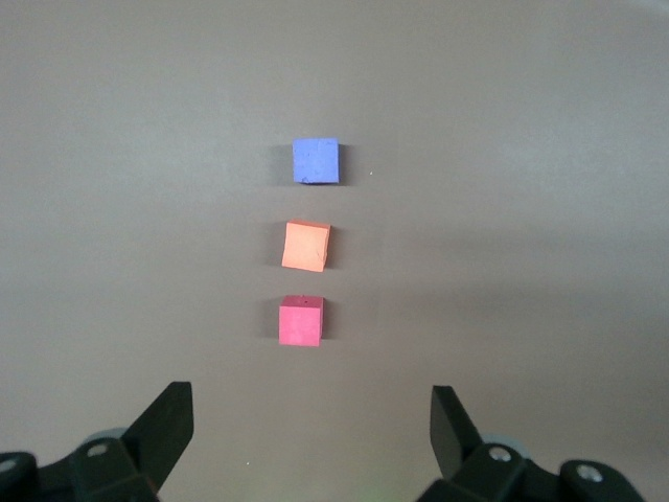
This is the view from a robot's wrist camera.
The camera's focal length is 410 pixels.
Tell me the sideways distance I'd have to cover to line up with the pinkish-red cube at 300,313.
left by 4.5 centimeters

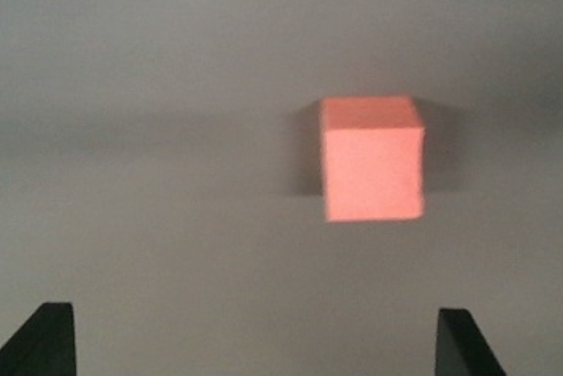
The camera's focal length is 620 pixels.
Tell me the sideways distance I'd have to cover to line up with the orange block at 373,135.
right by 5.7 centimeters

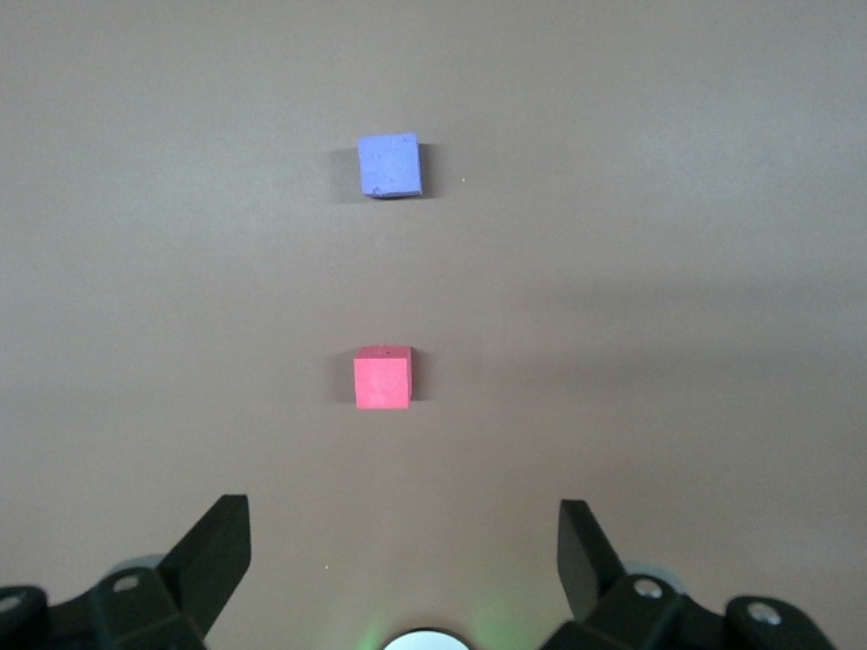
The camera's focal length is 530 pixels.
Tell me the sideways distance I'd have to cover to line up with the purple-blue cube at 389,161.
left by 4.0 centimeters

